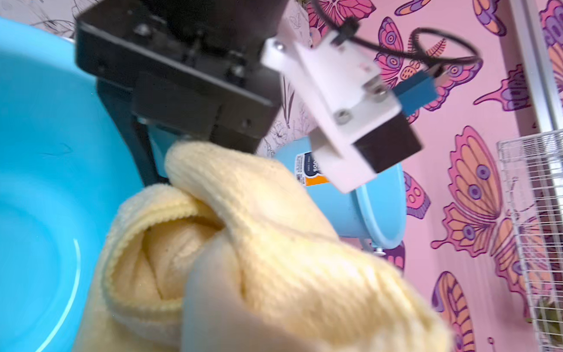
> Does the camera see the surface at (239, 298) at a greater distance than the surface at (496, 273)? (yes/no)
no
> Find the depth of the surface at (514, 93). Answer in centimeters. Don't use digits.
fifty-nine centimetres
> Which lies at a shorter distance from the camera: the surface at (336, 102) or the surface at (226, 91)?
the surface at (226, 91)
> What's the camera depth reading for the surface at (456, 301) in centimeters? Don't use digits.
fifty-nine centimetres
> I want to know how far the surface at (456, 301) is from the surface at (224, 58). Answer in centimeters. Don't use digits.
sixty-five centimetres
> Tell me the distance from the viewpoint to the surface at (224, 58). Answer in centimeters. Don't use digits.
ten centimetres
